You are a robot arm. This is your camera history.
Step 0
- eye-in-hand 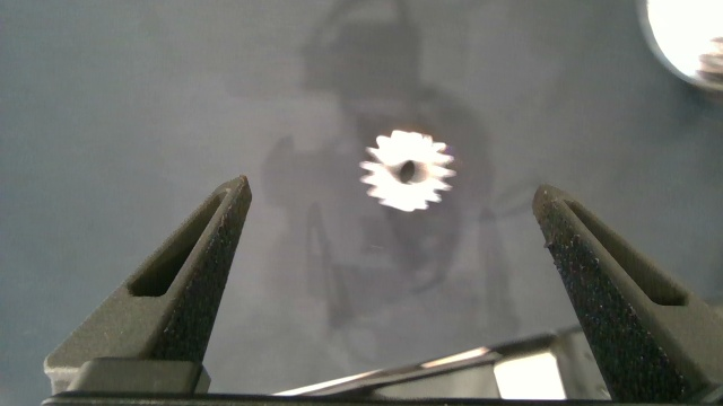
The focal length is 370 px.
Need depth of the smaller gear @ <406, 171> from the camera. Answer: 19.3 cm.
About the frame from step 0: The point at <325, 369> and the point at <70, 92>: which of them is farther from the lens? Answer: The point at <325, 369>.
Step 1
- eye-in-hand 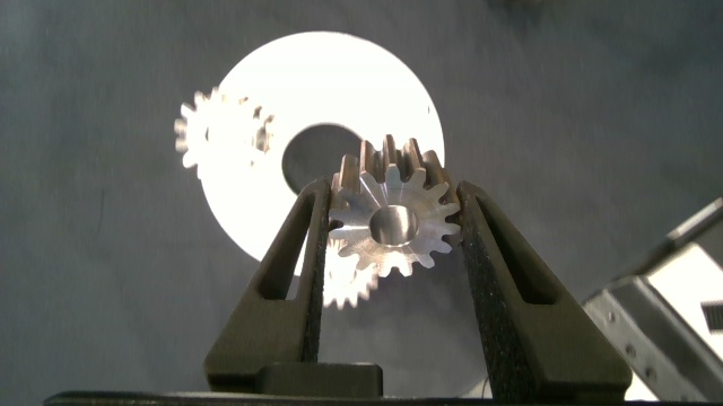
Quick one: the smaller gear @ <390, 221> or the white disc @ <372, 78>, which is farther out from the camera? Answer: The white disc.
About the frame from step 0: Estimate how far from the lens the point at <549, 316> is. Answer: 25.8 cm.
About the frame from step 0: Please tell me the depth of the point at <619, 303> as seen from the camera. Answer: 8.0 cm.
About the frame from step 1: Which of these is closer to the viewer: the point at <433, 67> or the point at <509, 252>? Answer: The point at <509, 252>.
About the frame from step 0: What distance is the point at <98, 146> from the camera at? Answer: 20.7 cm.
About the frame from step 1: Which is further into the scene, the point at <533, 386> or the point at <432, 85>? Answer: The point at <432, 85>.
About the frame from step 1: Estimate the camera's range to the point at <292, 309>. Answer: 7.3 cm.
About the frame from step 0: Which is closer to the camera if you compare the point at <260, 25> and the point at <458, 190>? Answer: The point at <260, 25>.
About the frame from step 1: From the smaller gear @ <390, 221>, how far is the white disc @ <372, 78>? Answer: 10.8 cm.
